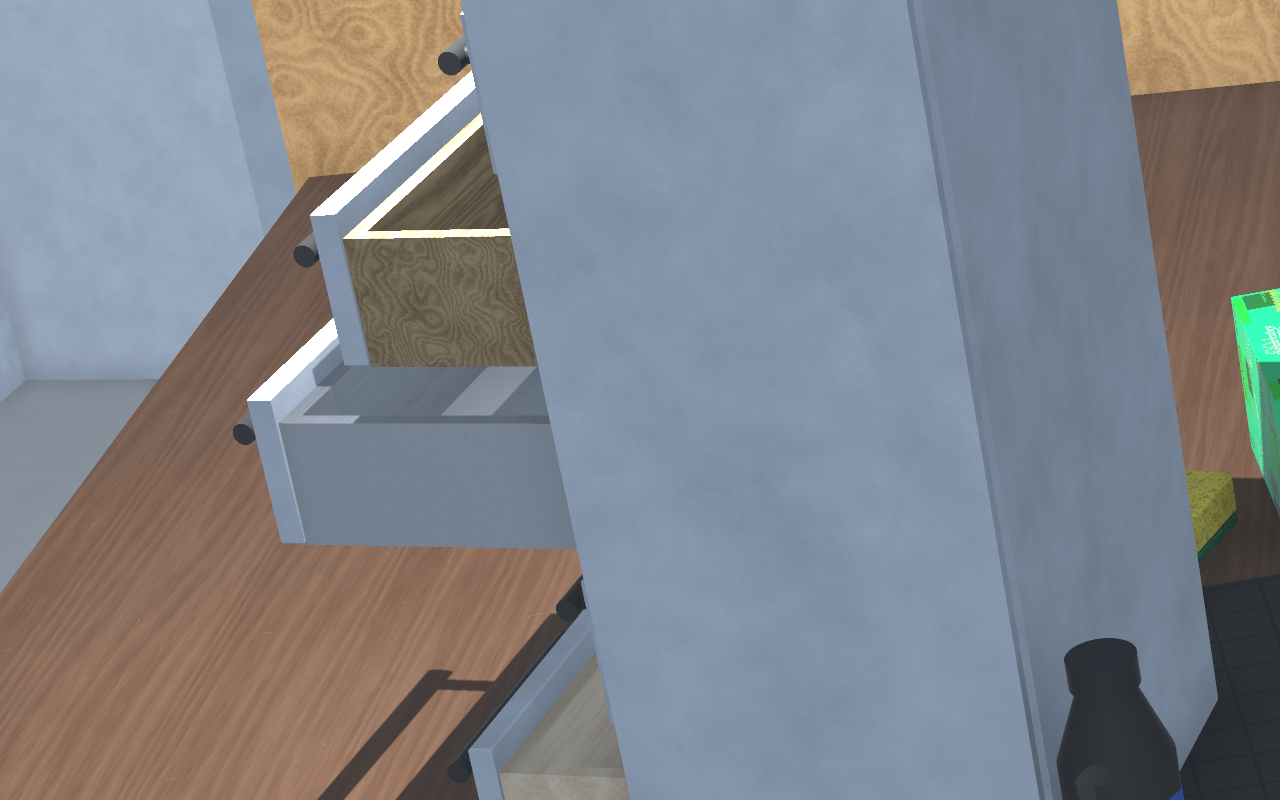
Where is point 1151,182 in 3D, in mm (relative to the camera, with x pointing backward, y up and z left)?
(-2550, 136, -320)

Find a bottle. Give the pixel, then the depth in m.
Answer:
(1113,730), 1.659 m

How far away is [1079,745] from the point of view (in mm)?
1667

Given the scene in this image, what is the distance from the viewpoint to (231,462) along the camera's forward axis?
7.918 ft

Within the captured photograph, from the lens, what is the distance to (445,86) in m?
2.799

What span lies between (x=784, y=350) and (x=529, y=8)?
173mm

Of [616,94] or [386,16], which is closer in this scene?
[616,94]

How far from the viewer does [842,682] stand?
5.645 feet

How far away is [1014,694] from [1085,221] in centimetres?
21.1

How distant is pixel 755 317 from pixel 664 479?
93mm

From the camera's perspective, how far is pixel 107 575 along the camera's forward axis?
7.540 feet

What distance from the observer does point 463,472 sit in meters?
1.774

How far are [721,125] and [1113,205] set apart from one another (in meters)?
0.240

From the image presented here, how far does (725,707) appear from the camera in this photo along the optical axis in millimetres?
1750

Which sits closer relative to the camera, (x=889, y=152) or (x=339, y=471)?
(x=889, y=152)

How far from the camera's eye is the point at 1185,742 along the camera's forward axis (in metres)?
1.882

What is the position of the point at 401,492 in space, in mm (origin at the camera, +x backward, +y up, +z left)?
(-1792, -41, 105)

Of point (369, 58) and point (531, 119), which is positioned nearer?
point (531, 119)
